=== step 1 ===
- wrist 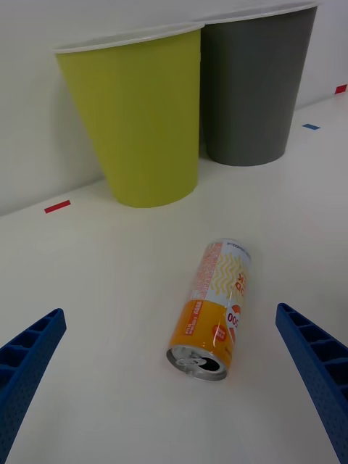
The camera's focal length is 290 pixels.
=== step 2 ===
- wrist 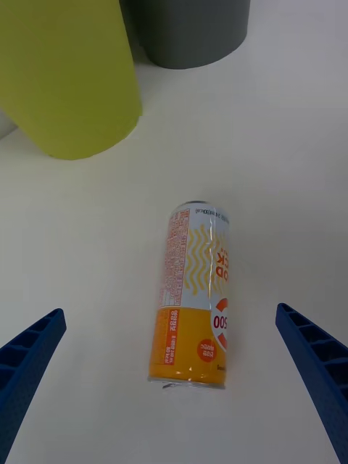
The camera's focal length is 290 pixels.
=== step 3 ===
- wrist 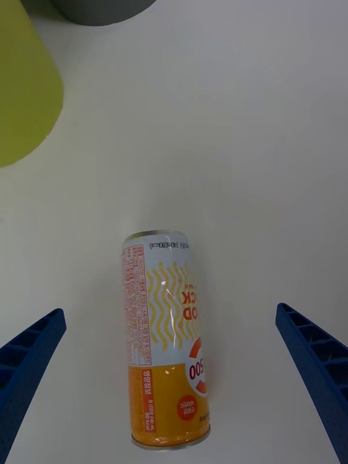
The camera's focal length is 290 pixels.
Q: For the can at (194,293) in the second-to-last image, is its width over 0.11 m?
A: No.
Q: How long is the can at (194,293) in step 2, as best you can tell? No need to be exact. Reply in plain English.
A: Around 0.13 m, longest side.
